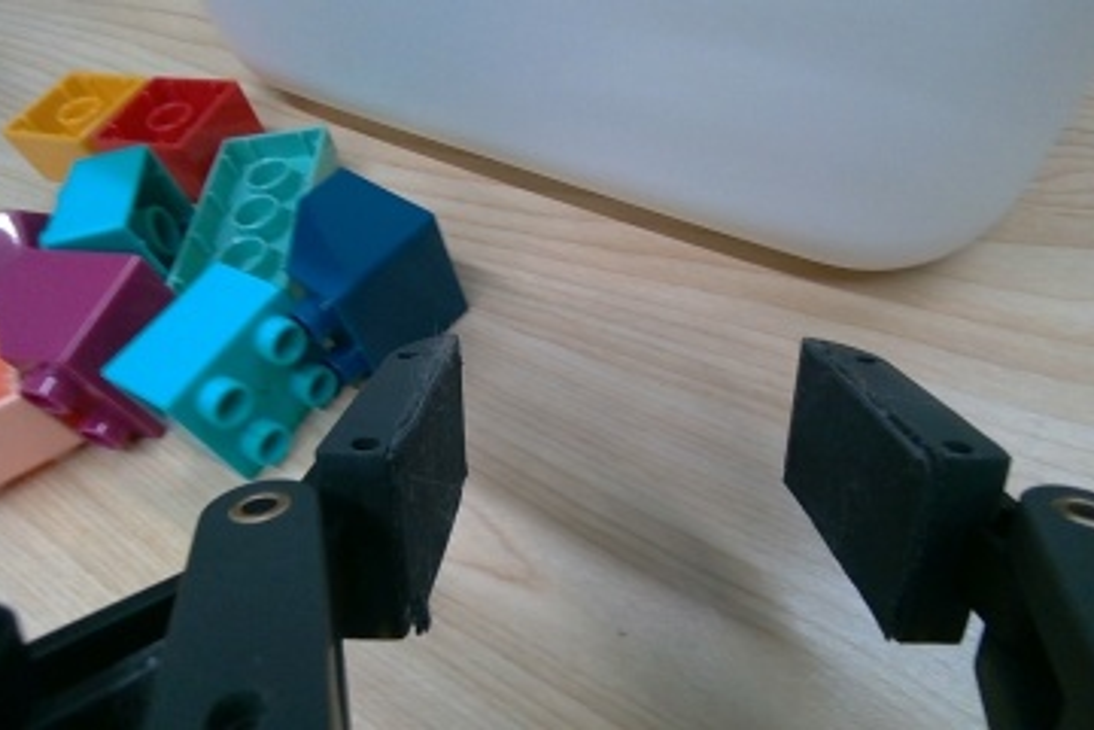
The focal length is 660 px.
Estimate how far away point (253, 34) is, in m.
0.20
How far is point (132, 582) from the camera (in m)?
0.13
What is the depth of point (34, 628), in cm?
12.8
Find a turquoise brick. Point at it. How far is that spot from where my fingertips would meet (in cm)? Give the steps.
Where the fingertips would meet: pixel (624, 403), depth: about 11.2 cm
Turquoise brick: pixel (217, 366), depth: about 12.4 cm
Ahead = object depth - fingertip depth = 12.4 - 11.2 = 1.2 cm
Right of the fingertips: about -7.6 cm
Down from the fingertips: about -0.6 cm
Distance = sqrt(ahead^2 + right^2 + down^2) = sqrt(1.2^2 + (-7.6)^2 + (-0.6)^2) = 7.7 cm
